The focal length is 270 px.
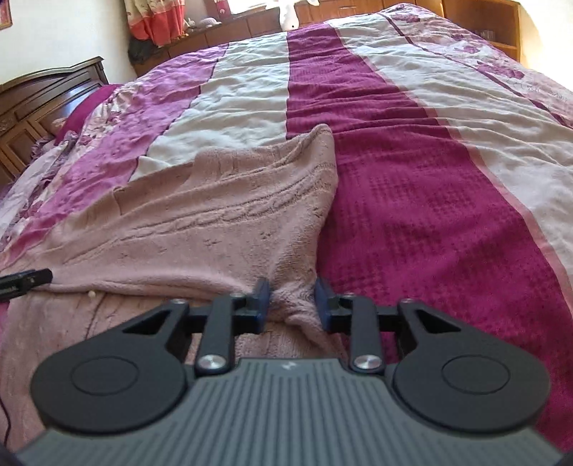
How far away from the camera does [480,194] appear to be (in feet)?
0.564

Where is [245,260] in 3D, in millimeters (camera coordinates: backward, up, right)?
(-183, -27, -31)

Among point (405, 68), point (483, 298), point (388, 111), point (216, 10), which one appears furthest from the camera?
point (216, 10)

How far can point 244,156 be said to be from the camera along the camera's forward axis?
29.7 cm

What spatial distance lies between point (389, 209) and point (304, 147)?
0.111 m

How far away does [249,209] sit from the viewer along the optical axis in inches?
8.90

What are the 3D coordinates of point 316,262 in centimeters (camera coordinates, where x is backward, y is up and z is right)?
(-18.0, -2.8, 1.8)

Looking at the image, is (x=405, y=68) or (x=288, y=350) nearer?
(x=288, y=350)

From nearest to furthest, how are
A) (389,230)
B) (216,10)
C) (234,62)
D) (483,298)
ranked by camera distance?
1. (483,298)
2. (389,230)
3. (234,62)
4. (216,10)

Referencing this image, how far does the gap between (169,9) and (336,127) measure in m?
2.570

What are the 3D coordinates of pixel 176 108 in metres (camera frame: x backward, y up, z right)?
(-0.675, 0.329, -0.334)

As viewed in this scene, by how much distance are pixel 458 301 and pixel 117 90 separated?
1.590m

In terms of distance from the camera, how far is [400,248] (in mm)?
162

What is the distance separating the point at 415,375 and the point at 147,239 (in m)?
0.242

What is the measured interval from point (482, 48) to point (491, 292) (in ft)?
2.663

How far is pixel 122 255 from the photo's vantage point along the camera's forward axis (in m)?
0.220

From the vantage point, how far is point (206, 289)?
16.6cm

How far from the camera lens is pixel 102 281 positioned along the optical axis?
191 mm

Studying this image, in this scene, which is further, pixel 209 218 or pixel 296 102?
pixel 296 102

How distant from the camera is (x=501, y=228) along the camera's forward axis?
140 mm

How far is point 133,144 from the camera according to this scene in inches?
21.33

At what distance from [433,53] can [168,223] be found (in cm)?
69.8

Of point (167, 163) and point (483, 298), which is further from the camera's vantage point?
point (167, 163)
